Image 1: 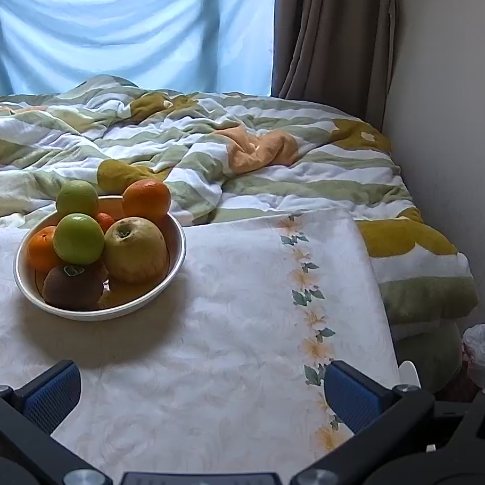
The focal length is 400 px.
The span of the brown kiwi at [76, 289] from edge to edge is five centimetres.
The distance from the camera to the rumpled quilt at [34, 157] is ninety-six centimetres.
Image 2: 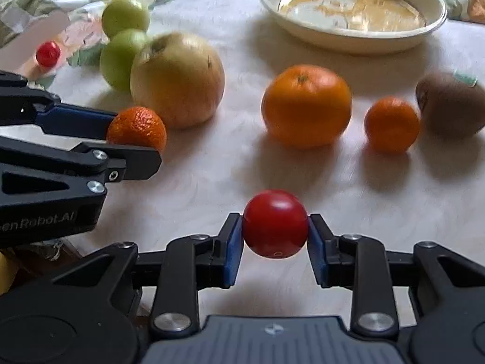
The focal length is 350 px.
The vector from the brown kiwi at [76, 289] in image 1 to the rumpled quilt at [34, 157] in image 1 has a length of seventy-three centimetres.
